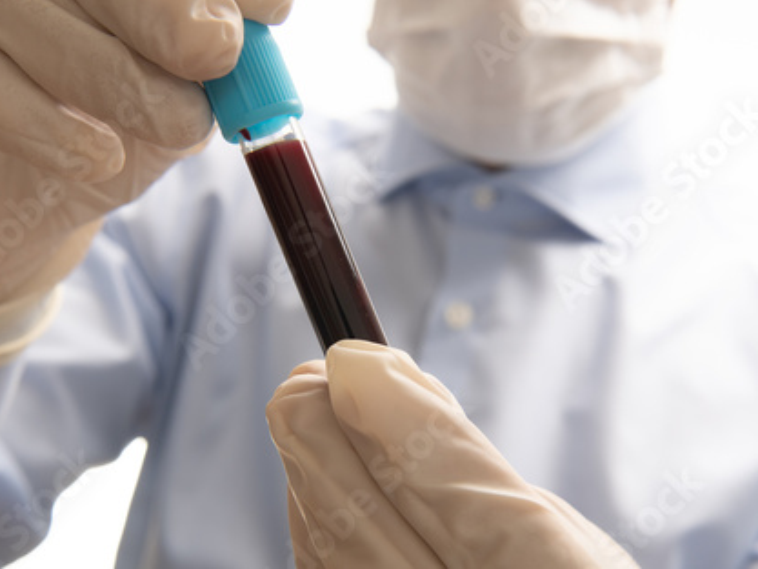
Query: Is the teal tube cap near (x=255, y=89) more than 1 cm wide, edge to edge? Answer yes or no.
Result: yes
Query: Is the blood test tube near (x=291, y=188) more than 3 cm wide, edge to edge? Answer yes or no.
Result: no
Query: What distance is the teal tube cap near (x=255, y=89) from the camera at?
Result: around 28.0 cm
